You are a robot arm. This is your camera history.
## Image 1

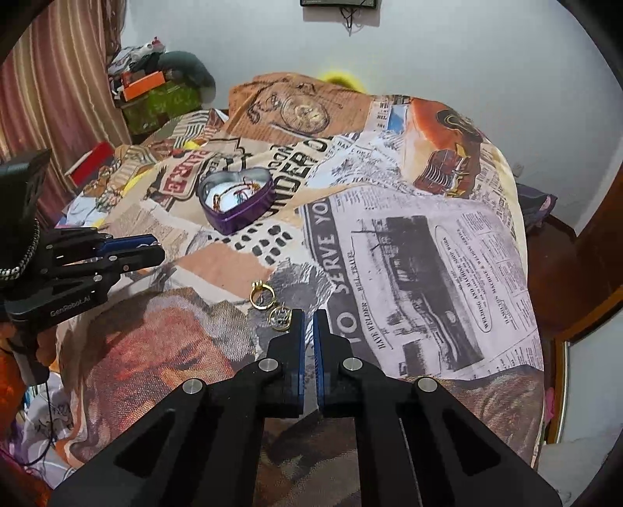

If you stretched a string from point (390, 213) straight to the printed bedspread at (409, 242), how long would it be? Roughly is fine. 4cm
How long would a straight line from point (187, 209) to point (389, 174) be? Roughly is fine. 31cm
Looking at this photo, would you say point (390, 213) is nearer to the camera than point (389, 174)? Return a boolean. True
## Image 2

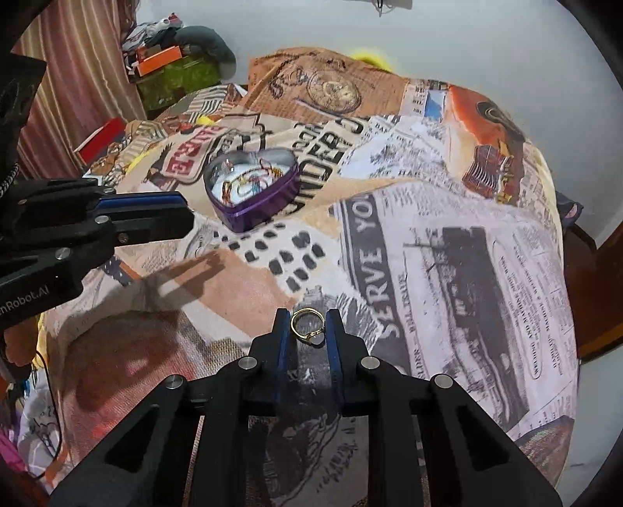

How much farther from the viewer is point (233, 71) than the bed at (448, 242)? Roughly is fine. 110cm
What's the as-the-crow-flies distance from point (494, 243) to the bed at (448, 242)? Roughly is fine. 6cm
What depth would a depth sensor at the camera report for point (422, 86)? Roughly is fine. 50cm
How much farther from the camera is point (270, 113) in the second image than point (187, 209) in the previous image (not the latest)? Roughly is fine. 12cm
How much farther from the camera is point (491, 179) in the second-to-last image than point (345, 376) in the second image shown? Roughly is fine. 30cm
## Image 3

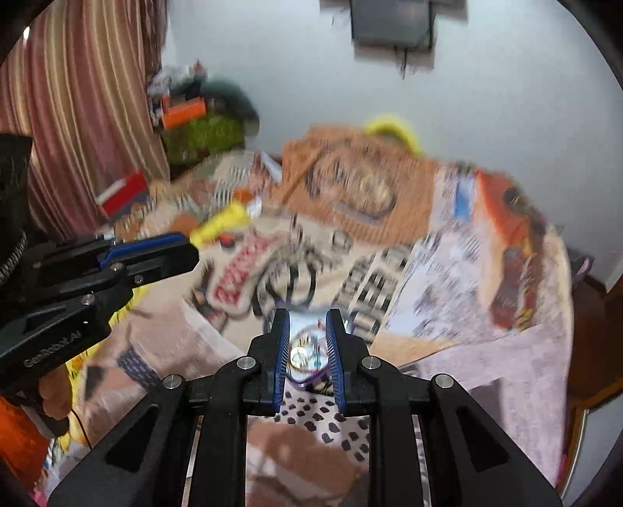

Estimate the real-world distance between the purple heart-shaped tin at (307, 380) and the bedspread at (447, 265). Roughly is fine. 27cm
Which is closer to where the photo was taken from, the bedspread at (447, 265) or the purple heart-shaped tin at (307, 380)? The purple heart-shaped tin
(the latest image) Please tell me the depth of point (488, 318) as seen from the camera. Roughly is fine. 26cm
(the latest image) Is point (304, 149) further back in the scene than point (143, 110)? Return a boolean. False
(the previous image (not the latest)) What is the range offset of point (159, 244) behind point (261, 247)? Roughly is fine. 5cm
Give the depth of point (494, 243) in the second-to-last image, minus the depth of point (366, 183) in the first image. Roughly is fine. -10cm
